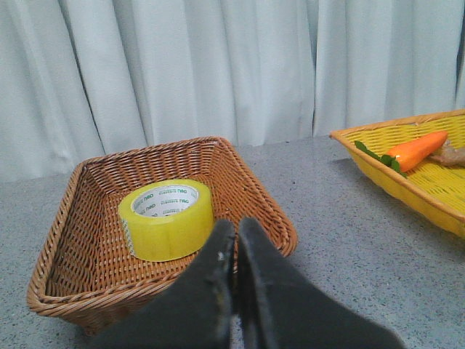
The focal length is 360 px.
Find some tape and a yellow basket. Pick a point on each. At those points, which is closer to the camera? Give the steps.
Tape: at (168, 225), depth ≈ 38.8 cm
Yellow basket: at (437, 181), depth ≈ 53.2 cm
Comparison: 38.8 < 53.2
Closer: tape
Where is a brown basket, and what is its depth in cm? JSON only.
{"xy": [88, 283], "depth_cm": 38.6}
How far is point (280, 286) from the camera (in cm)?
7.1
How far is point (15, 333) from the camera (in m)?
0.348
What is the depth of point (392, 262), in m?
0.393
